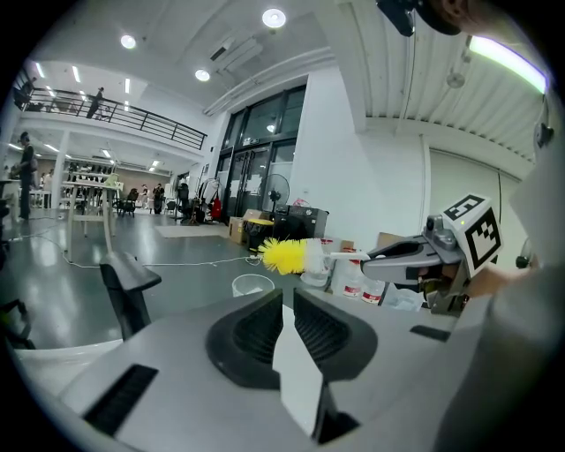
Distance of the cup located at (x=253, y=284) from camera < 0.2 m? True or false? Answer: False
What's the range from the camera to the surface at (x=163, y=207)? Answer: 4.83 m
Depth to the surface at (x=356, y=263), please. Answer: 1.17 m
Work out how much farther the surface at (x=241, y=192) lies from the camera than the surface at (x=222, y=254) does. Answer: 1.90 m
